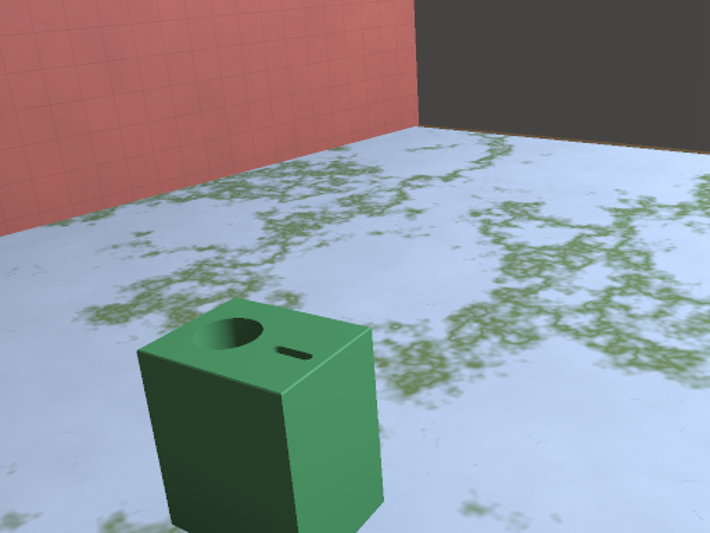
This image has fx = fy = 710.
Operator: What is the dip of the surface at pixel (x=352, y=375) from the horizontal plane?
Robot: 90 deg.
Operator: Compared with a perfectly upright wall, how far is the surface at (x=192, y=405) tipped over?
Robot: 0 deg.
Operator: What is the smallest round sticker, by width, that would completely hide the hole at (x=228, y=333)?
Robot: 2.6 cm.
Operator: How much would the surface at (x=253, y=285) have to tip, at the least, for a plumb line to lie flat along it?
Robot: 90 deg.
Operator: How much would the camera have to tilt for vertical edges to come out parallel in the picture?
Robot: 21 deg.
